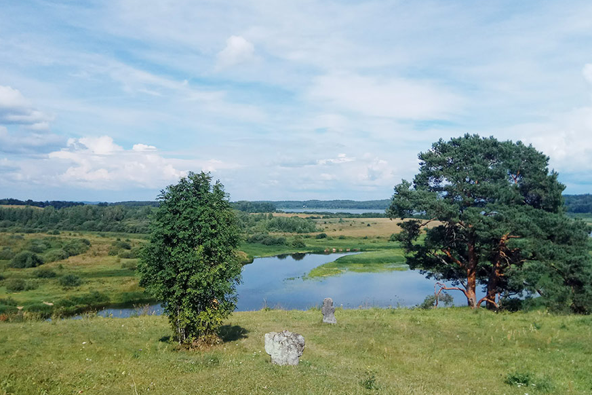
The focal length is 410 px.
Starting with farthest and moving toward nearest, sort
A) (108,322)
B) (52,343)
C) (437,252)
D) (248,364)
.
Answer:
1. (437,252)
2. (108,322)
3. (52,343)
4. (248,364)

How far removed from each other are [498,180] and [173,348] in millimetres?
21932

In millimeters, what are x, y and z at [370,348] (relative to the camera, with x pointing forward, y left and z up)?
(16850, -3083, -6233)

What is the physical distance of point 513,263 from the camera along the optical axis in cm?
2650

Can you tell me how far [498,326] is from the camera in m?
20.9

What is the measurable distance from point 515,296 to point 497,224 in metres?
7.34

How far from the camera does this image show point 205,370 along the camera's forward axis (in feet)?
40.5

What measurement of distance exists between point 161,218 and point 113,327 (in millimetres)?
7882

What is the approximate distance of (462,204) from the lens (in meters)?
26.6

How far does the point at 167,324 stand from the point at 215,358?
9.02 metres

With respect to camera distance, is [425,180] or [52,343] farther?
[425,180]

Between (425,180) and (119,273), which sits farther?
(119,273)

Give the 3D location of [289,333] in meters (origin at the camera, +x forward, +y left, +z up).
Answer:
(13.85, 0.23, -4.62)

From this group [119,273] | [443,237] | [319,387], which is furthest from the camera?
[119,273]

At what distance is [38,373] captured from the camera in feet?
35.4

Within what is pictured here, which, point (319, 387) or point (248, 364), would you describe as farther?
point (248, 364)

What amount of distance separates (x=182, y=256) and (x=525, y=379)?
11955 millimetres

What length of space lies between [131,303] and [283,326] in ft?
95.0

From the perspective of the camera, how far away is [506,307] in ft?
91.2

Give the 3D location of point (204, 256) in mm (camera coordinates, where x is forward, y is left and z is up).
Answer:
(15868, 3567, -2316)

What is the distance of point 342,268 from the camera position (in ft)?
221

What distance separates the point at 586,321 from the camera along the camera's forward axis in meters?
20.4

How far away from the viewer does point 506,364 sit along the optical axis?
47.7ft
